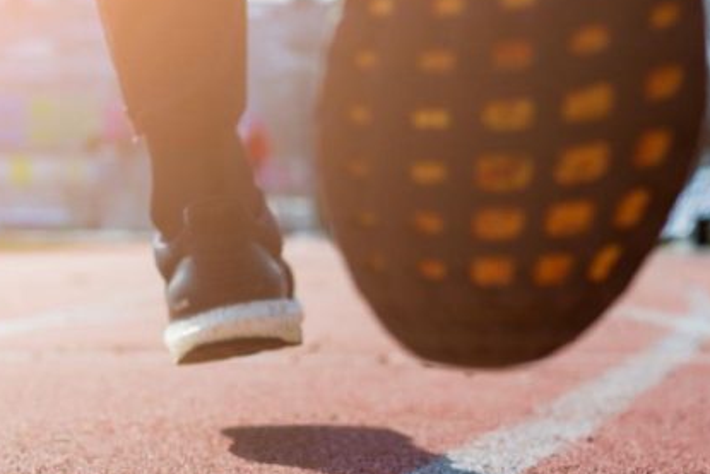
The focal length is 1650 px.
Tell me how wide the black sneaker near 226,284 is.
=> 4.3 in
